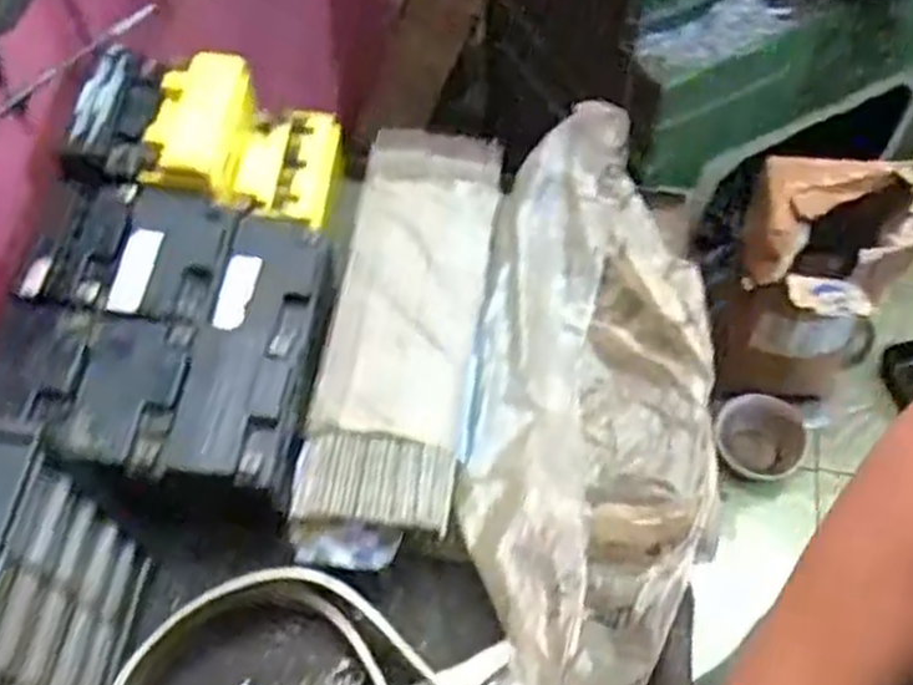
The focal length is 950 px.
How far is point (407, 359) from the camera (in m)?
0.695
